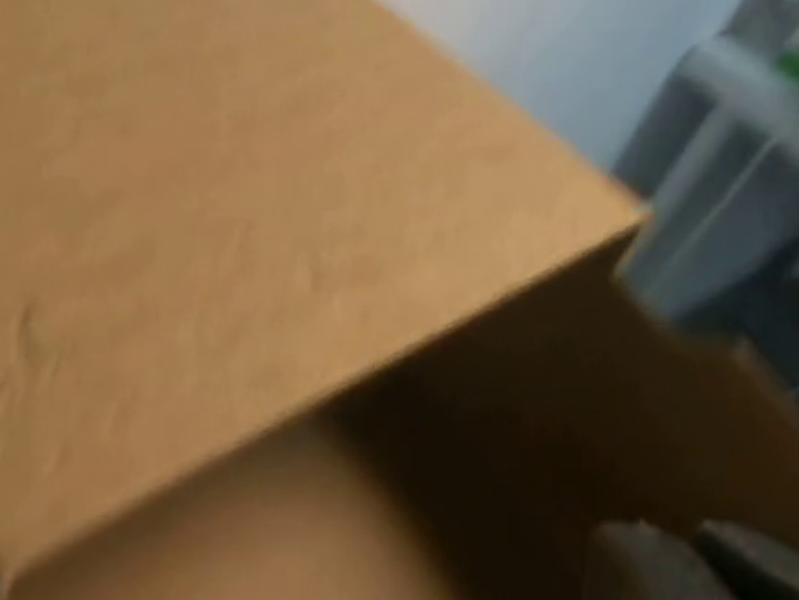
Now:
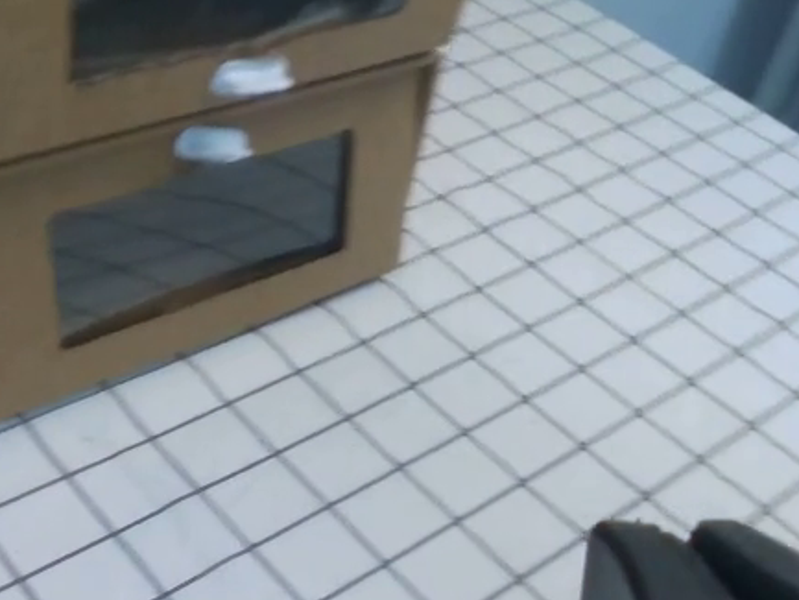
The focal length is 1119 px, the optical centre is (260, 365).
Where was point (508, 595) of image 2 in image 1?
out of view
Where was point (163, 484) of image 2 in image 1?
out of view
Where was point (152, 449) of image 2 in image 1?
out of view
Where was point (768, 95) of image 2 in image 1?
hidden
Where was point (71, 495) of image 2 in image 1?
out of view
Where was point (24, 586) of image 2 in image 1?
out of view
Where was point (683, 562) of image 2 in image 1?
on the gripper
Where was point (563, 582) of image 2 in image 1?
out of view
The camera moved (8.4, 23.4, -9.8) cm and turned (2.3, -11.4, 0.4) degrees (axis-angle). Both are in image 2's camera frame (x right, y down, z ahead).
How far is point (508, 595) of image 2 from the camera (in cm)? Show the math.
In image 1: out of view, so can't triangulate
Estimated depth ≈ 50.0 cm
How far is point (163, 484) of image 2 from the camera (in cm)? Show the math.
In image 1: out of view, so can't triangulate
Estimated depth ≈ 52.3 cm
